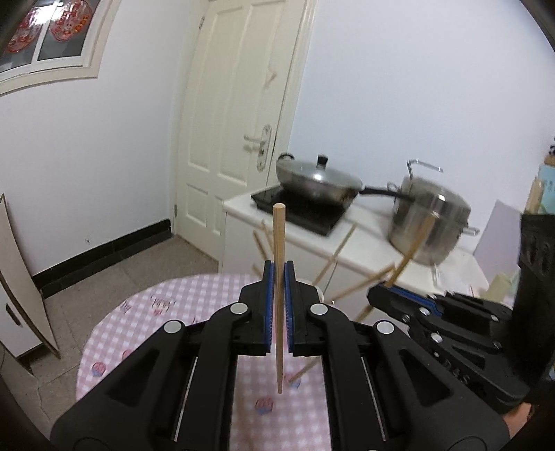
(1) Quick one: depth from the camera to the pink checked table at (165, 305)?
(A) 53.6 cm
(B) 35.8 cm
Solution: B
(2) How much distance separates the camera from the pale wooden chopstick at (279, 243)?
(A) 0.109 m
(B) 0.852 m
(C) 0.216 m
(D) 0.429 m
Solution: A
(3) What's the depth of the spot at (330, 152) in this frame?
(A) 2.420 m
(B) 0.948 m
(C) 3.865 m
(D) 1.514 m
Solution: B
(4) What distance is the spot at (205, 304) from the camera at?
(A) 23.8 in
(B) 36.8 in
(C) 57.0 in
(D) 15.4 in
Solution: D
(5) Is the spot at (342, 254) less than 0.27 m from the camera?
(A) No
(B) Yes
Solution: A
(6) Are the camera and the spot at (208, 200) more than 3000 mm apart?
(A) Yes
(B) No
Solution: B
